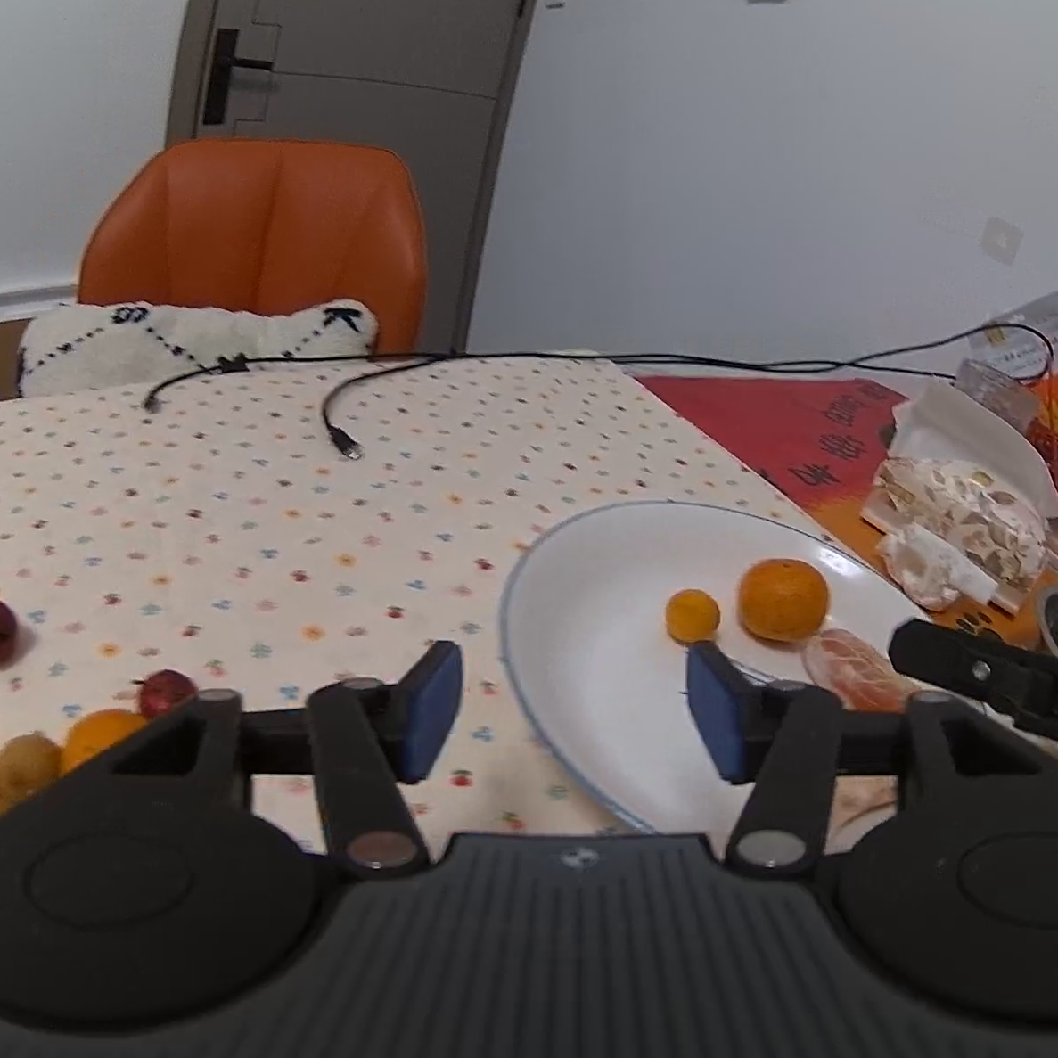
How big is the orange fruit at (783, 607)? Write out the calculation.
True span: about 3.8 cm
Opposite edges: (783, 559), (783, 642)
Span in the image = 642 - 559 = 83 px
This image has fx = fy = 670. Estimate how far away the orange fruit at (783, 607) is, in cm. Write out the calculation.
Depth = focal length * true span / span in the image = 670 * 3.8 / 83 = 30.7 cm
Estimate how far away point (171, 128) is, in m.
1.128
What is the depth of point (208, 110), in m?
1.157
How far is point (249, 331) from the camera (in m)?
0.704
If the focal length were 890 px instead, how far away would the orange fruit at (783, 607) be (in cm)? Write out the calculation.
Depth = focal length * true span / span in the image = 890 * 3.8 / 83 = 40.7 cm
